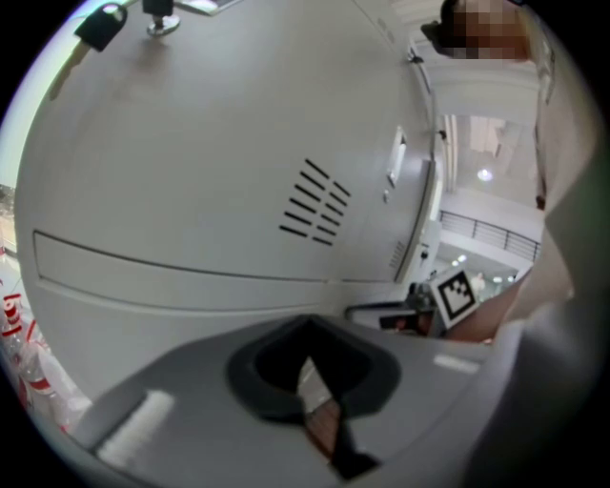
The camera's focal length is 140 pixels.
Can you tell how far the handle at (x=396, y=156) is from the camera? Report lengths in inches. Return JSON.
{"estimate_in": 7.5}
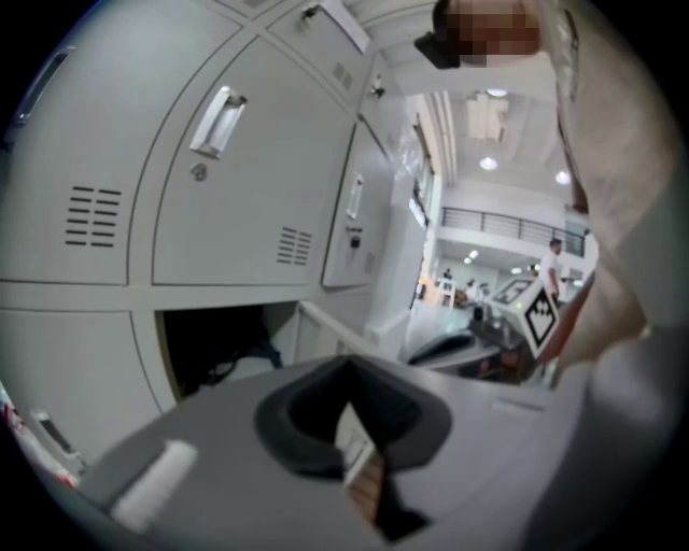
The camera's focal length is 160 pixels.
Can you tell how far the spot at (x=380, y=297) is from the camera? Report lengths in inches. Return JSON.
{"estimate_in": 25.3}
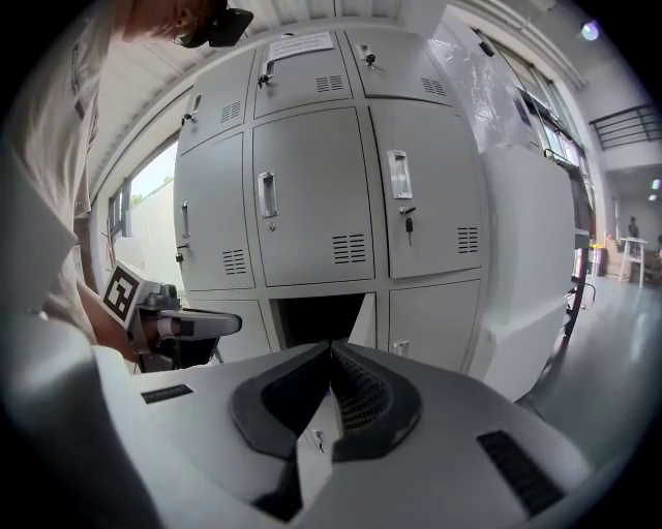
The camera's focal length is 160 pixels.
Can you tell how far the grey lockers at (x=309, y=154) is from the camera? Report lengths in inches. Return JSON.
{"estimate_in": 12.2}
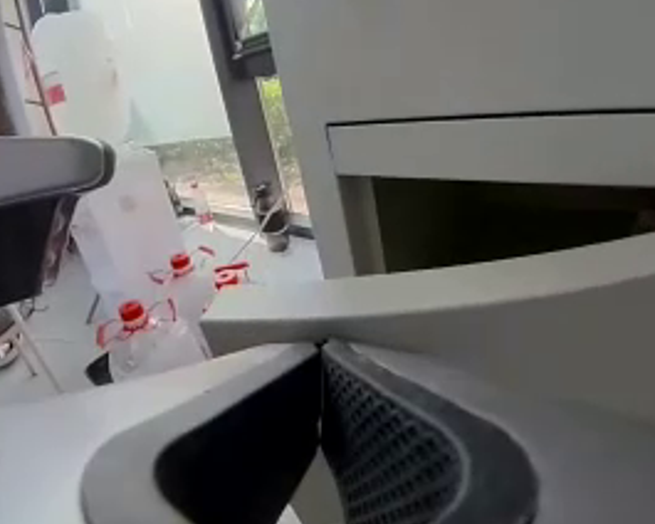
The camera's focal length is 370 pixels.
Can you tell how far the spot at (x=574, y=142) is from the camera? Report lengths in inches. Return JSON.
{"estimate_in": 5.1}
